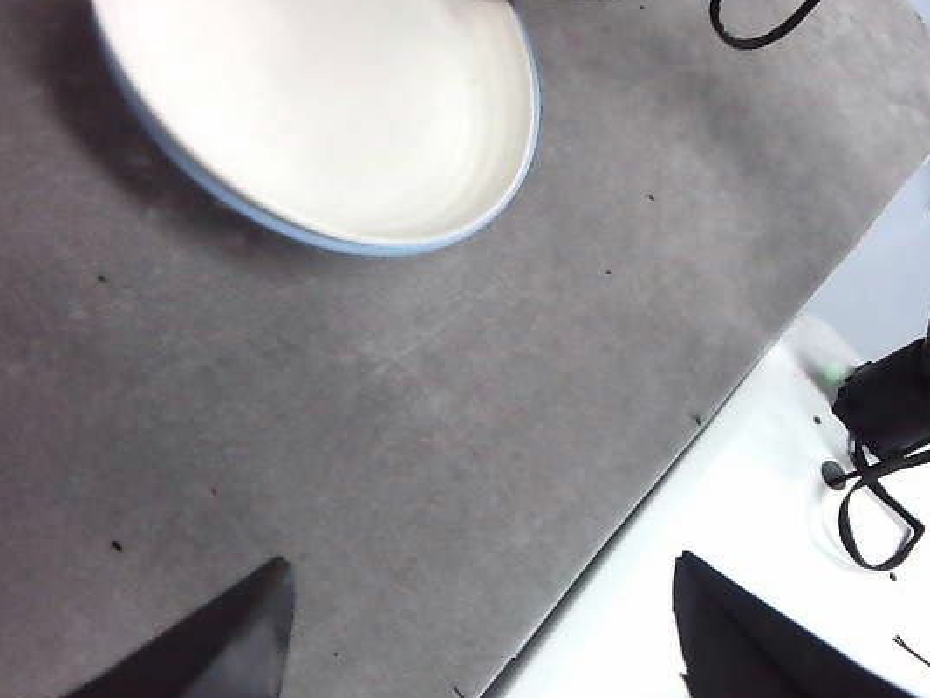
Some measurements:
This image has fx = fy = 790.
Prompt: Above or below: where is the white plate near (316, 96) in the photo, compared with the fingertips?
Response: above

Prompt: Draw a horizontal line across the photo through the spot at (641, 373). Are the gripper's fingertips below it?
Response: yes

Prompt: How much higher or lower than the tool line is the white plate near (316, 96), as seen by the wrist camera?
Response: up 67 mm

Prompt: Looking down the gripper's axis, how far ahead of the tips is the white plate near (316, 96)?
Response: roughly 361 mm

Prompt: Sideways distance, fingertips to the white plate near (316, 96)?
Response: left 94 mm

